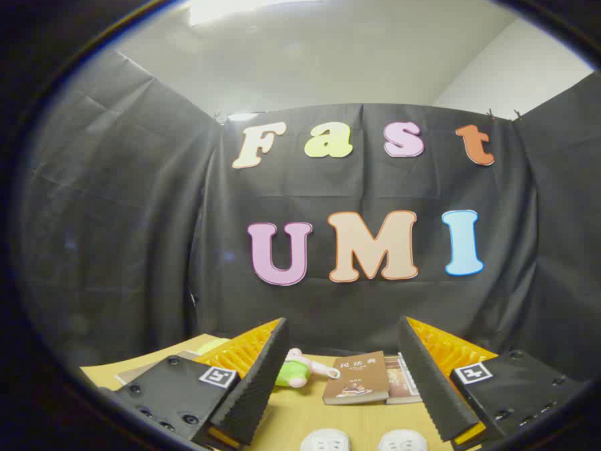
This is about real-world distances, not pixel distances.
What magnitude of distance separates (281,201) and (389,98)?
2093 mm

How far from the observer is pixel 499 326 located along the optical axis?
545 mm

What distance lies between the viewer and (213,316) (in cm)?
100.2

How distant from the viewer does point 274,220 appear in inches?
41.11

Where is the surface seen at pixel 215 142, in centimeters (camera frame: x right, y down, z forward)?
(-56.9, -60.4, 125.5)

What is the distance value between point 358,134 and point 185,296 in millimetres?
1301

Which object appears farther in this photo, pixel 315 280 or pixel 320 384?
pixel 315 280

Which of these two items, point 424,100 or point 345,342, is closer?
point 345,342

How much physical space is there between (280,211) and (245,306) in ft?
1.803

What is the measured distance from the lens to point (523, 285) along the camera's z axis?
0.543 m

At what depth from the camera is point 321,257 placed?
3.065 feet

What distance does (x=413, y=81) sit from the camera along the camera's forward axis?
1.662 m

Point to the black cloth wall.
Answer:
(128, 220)

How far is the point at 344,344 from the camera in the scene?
0.822 meters

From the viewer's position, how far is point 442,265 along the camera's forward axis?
749 millimetres

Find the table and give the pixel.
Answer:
[315, 415]

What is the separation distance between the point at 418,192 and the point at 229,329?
1189 mm

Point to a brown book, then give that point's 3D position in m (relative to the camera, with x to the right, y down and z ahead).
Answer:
[358, 379], at (0.130, 0.486, 0.450)

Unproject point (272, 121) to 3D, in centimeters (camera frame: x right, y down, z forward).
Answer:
(-19.9, -72.1, 120.5)

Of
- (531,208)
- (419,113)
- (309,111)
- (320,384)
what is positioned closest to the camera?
(320,384)
